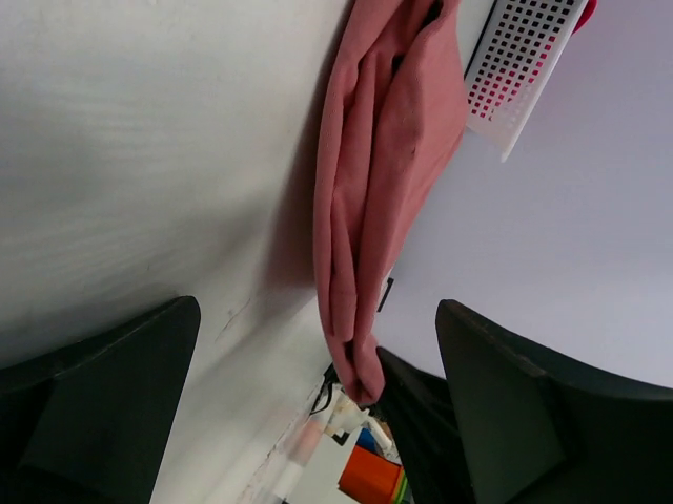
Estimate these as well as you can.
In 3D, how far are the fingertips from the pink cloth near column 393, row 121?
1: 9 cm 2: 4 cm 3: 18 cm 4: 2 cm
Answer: 1
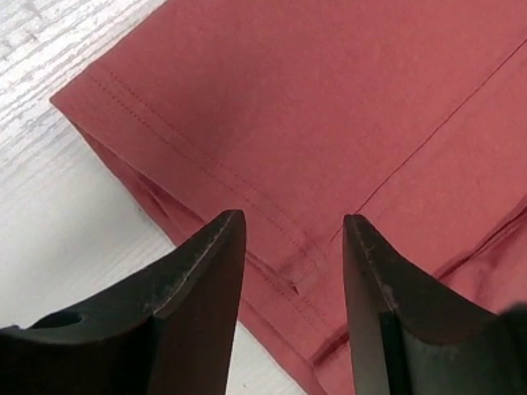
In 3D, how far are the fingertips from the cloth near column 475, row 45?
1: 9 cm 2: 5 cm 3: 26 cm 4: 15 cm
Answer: 4
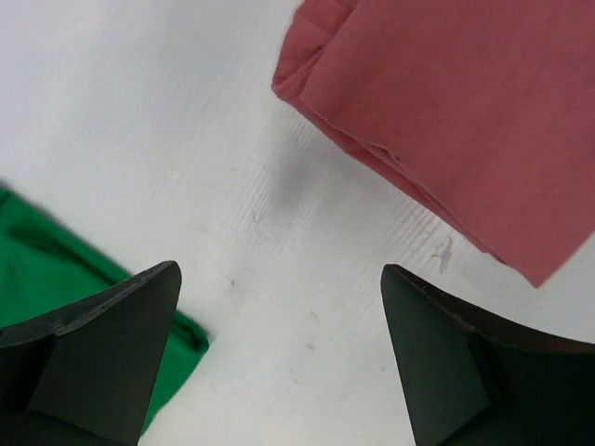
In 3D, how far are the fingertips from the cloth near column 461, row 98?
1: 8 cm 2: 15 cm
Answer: 2
